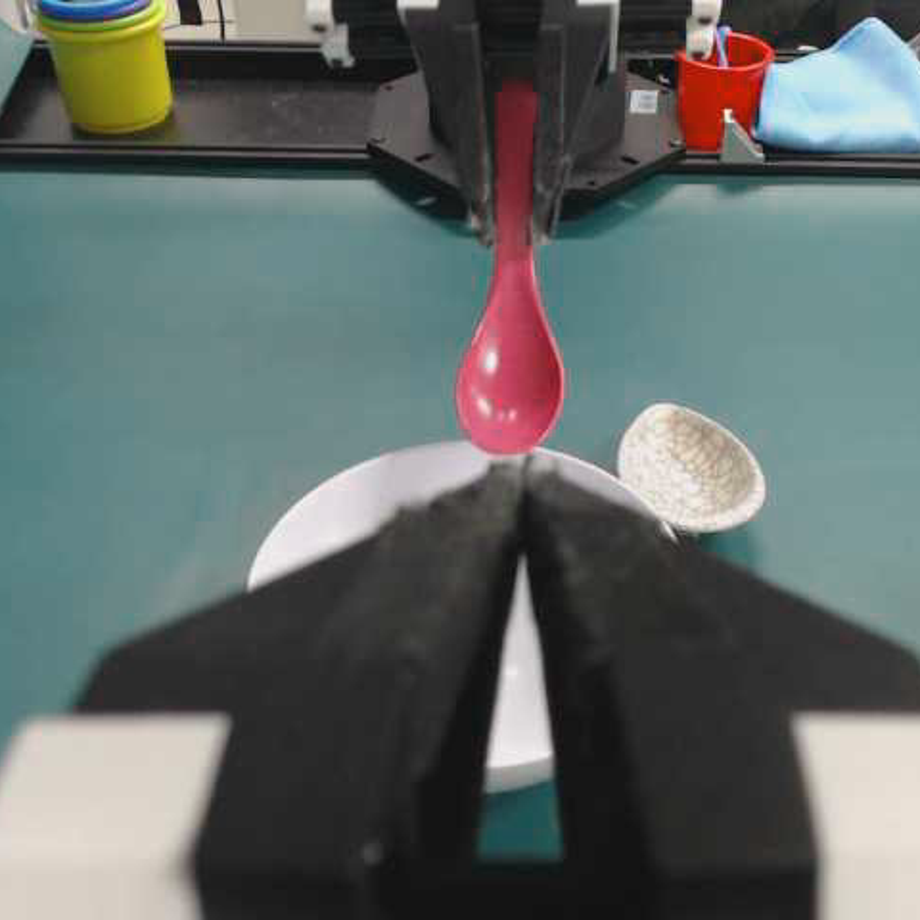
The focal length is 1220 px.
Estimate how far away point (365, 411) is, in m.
0.561
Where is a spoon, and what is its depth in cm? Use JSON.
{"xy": [510, 374], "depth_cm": 33.2}
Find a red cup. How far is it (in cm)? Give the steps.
Pixel: (723, 89)
Edges: (677, 92), (759, 92)
Size in the image = 759 − 677 = 82 px
Real size ≈ 5.1 cm
Distance = focal length × real size / size in the image = 1220 × 5.1 / 82 = 75.9 cm
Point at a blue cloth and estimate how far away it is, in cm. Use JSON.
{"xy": [865, 92], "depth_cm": 78.3}
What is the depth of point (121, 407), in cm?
55.9
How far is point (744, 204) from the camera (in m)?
0.716
